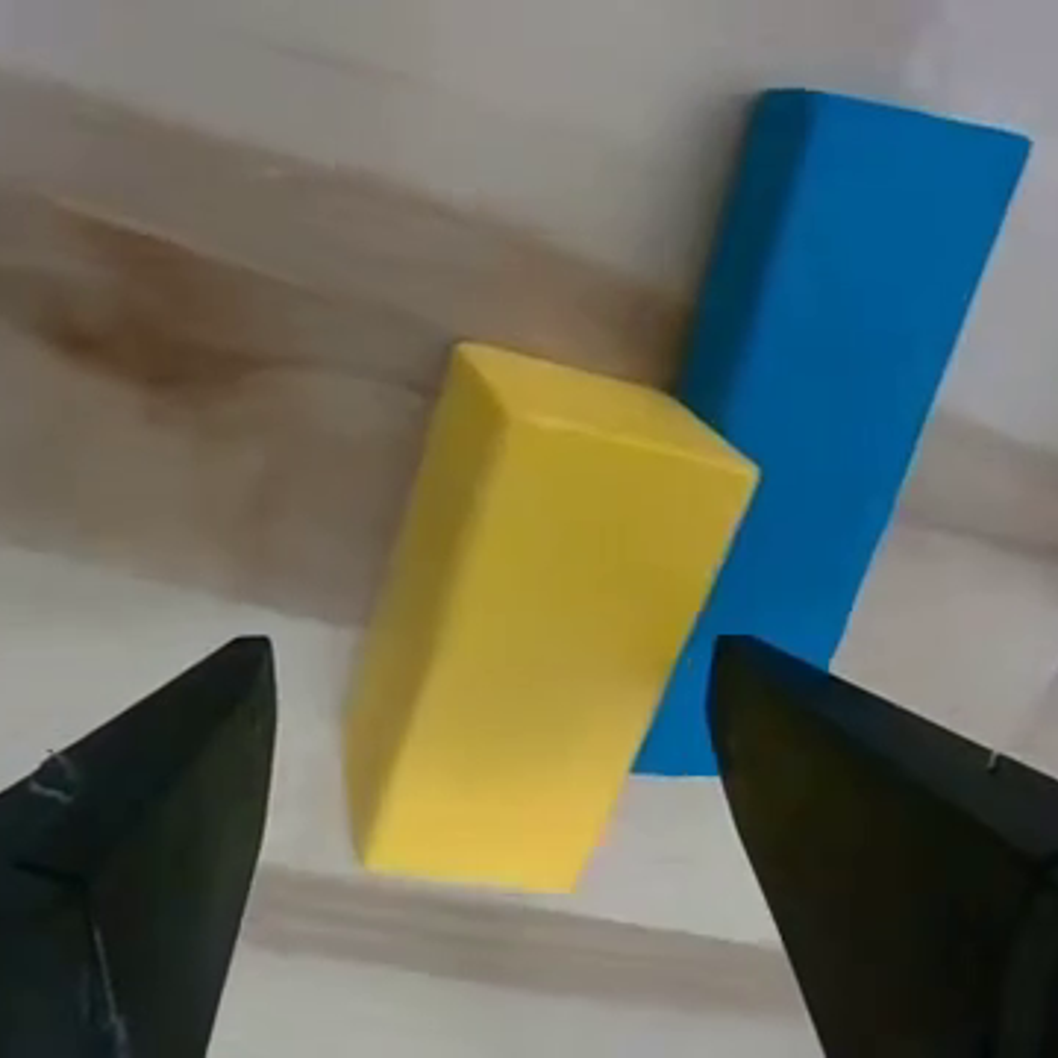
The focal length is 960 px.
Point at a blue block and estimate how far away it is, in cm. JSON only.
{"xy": [827, 383], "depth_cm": 11.8}
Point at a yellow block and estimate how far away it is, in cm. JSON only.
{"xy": [539, 615], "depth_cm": 10.9}
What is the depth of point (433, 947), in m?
0.168
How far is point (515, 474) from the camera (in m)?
0.102
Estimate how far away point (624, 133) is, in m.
0.117
